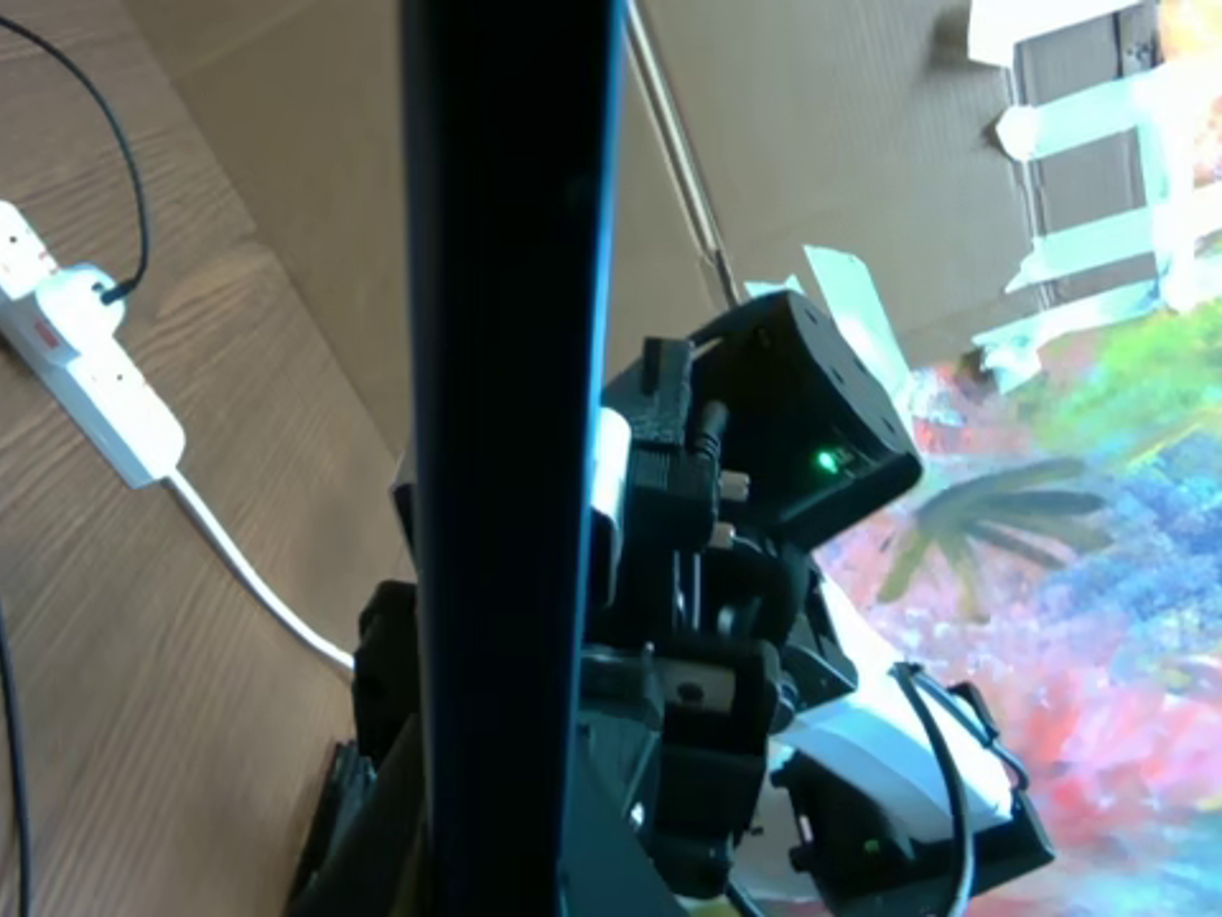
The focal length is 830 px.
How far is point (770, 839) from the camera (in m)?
0.45
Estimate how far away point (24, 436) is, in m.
0.51
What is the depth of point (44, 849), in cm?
43.2
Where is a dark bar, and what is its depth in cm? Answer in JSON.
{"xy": [512, 72], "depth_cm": 4.3}
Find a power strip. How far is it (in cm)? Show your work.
Location: (36, 296)
Edge pixels: (34, 368), (112, 303)
Size in the image = √((112 - 34)² + (368 - 303)²) = 102 px
True size ≈ 6.6 cm
Depth = focal length · true size / size in the image = 830 · 6.6 / 102 = 53.7 cm
